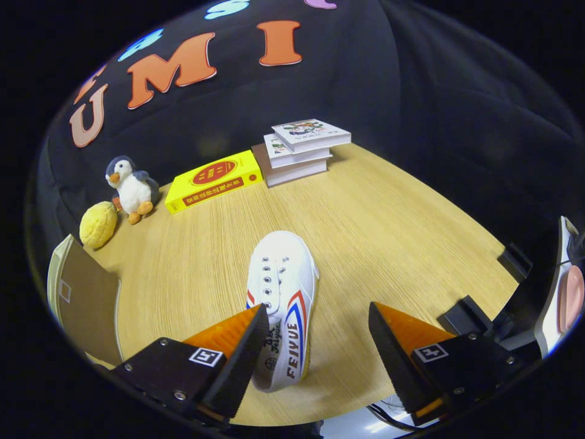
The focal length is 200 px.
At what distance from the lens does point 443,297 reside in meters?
0.172

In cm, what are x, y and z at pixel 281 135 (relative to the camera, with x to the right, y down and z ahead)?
(-3.6, -26.0, 50.0)

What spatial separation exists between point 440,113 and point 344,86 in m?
0.394

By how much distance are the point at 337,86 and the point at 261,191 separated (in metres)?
0.615

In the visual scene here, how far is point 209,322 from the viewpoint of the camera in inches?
8.32

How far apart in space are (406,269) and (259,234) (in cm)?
23.9

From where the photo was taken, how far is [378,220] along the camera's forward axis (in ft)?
1.029

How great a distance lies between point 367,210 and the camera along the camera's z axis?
13.51 inches

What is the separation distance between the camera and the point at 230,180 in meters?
0.457

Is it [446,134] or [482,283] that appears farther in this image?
[446,134]

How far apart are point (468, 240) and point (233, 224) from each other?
419 mm

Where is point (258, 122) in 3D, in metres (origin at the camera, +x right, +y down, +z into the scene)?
(-0.137, -0.417, 0.663)

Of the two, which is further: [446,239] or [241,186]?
[241,186]

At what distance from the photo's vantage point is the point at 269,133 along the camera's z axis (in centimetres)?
69.9

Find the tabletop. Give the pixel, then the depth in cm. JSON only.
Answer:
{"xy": [382, 243], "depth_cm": 27.0}

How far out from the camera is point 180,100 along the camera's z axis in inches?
19.95

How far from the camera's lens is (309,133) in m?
0.467

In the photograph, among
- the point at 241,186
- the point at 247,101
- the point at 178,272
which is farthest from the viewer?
the point at 247,101
